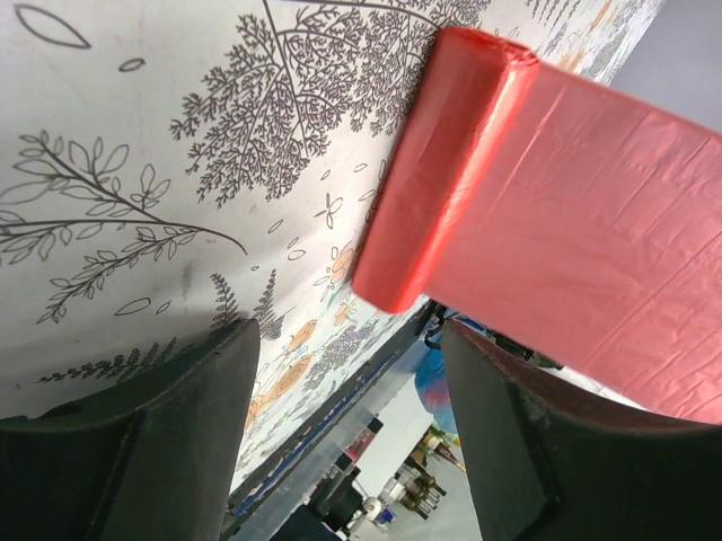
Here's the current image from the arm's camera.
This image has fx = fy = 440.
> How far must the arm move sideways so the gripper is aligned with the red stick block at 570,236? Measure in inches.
3.4 inches right
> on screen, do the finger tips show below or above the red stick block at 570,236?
below
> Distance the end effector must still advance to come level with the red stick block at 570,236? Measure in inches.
1.5 inches
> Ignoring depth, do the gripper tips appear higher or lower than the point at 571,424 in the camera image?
higher
